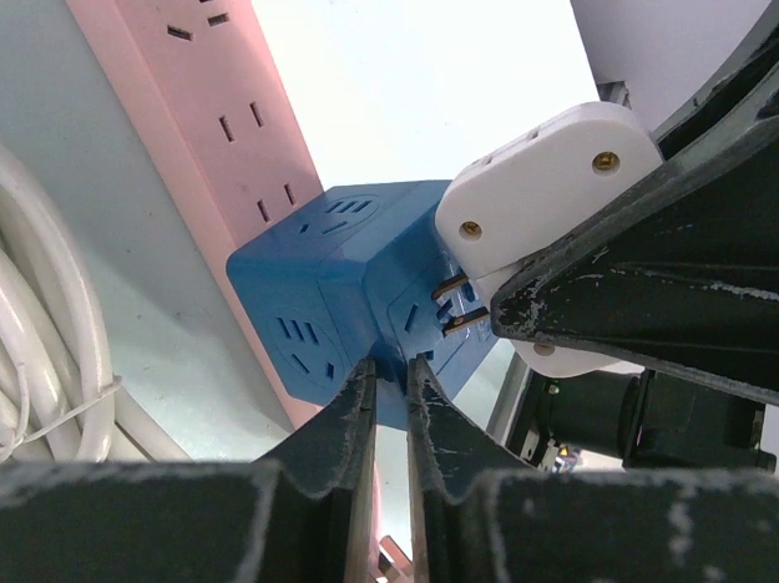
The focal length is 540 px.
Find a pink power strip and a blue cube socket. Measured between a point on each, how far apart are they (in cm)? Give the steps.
Pink power strip: pixel (178, 49), depth: about 14.9 cm
Blue cube socket: pixel (337, 277), depth: about 13.8 cm
Gap across the image: about 7.9 cm
Depth gap = 14.9 - 13.8 = 1.1 cm
Straight-line distance = sqrt(gap across the image^2 + depth gap^2) = sqrt(7.9^2 + 1.1^2) = 8.0 cm
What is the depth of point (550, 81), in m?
0.397
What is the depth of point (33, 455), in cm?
13.3
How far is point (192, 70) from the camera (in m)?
0.153
